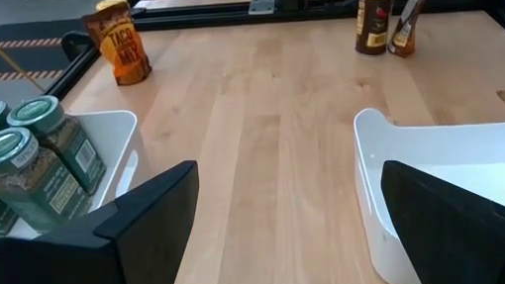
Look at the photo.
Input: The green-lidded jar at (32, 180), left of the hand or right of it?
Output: Left.
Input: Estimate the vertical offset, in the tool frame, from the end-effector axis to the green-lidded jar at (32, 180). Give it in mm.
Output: 80 mm down.
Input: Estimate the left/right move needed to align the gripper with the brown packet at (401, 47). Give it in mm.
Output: 203 mm to the right.
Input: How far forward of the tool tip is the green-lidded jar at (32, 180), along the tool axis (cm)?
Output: 13.7 cm.
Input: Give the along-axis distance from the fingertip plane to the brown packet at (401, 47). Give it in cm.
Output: 40.1 cm.
